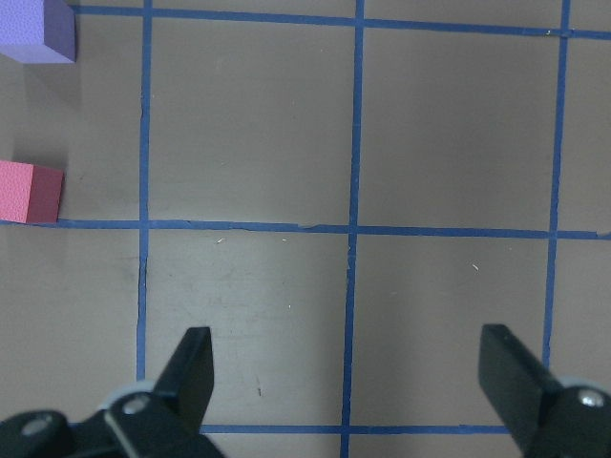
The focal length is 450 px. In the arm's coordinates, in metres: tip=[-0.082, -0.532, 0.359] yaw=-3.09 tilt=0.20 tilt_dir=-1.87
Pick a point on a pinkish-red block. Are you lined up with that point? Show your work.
Pinkish-red block: pixel (31, 188)
Where the gripper would land: (308, 255)
Offset right in the picture: about -0.280 m
Offset up in the picture: about 0.077 m
Picture right, in the arm's axes = (cos(yaw), sin(yaw)) = (cos(-3.09), sin(-3.09)) = (-0.999, -0.052)
Picture up, in the arm's axes = (-sin(yaw), cos(yaw)) = (0.052, -0.999)
Move = offset right * picture right + offset up * picture up = -0.280 * (-0.999, -0.052) + 0.077 * (0.052, -0.999) = (0.284, -0.062) m
Target = tip + move = (-0.082, -0.532) + (0.284, -0.062) = (0.202, -0.594) m
Length of the move = sqrt(0.284^2 + (-0.062)^2) = 0.291 m
Lined up (within 0.02 m)? 0.291 >= 0.02, so no
